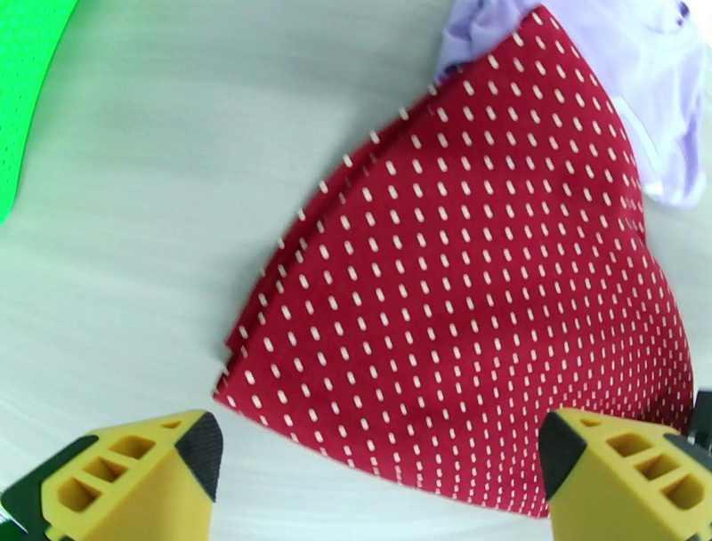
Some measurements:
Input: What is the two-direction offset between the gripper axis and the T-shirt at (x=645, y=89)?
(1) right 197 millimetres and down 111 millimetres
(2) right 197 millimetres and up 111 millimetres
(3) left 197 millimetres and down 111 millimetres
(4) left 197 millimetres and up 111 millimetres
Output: 2
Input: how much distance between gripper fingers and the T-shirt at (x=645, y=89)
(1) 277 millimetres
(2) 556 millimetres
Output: 1
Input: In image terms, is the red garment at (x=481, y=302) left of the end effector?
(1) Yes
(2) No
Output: 2
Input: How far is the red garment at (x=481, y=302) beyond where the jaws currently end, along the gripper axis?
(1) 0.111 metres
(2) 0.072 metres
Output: 1
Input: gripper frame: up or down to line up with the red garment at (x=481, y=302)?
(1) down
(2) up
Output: 1
